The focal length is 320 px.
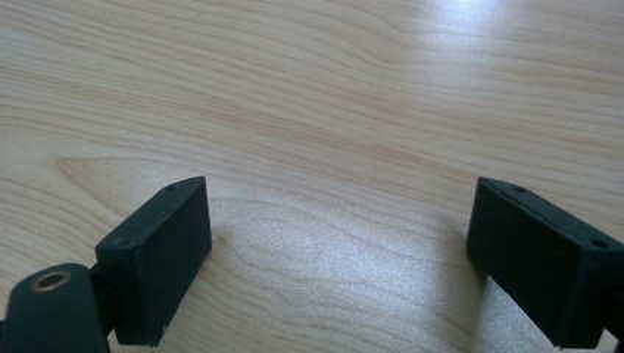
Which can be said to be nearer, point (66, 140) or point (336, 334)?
point (336, 334)

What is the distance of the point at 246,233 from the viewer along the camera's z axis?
104 millimetres

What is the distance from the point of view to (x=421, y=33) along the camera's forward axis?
15.5 centimetres

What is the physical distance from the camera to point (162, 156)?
4.70 inches

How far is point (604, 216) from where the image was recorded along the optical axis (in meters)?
0.11

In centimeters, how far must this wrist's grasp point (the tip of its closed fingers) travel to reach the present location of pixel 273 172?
2.4

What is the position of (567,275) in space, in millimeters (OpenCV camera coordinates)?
(48, 19, 59)

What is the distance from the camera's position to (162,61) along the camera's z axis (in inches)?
5.72

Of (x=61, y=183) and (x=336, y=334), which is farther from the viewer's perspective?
(x=61, y=183)

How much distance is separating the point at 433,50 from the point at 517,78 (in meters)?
0.04

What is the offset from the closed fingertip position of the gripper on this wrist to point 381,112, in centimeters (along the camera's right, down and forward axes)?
(2.0, -3.2, 1.7)

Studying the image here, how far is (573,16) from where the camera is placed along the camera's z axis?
16.2 cm

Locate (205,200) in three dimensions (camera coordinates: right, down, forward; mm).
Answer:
(-29, 7, 87)

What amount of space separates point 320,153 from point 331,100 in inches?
1.06

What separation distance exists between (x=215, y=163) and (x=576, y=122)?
5.60 inches

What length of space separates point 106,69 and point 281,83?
79 millimetres

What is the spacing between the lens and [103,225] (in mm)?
106

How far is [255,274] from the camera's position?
9.8 centimetres

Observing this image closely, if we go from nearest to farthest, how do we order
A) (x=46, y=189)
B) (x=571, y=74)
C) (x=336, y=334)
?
1. (x=336, y=334)
2. (x=46, y=189)
3. (x=571, y=74)

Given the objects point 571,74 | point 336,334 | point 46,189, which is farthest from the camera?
point 571,74

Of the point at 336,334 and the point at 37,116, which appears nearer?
the point at 336,334

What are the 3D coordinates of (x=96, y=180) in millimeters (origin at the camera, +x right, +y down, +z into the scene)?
(-77, 1, 114)

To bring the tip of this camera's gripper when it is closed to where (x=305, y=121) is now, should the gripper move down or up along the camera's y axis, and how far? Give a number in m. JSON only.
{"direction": "up", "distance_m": 0.028}

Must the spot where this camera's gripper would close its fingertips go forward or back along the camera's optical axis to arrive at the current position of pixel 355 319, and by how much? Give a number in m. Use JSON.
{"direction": "back", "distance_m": 0.022}

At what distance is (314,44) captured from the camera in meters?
0.15

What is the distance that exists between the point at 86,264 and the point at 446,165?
12.5cm
